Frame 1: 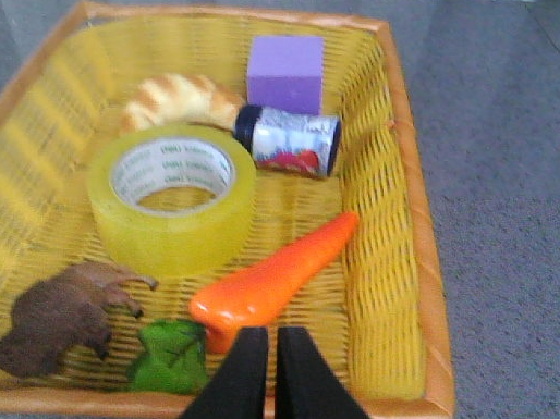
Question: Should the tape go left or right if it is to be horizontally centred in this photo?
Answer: Right

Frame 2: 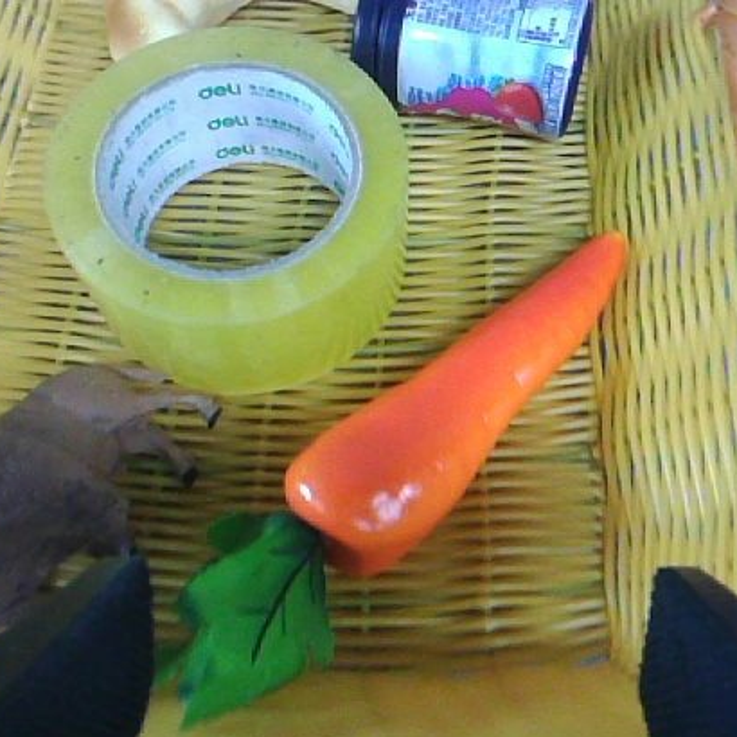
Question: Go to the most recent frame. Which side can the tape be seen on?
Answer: Left

